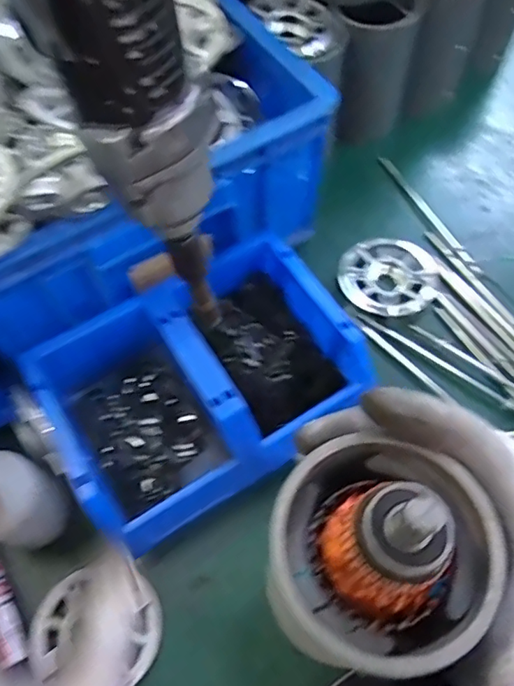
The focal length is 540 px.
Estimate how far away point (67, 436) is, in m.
0.350
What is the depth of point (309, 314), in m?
0.371
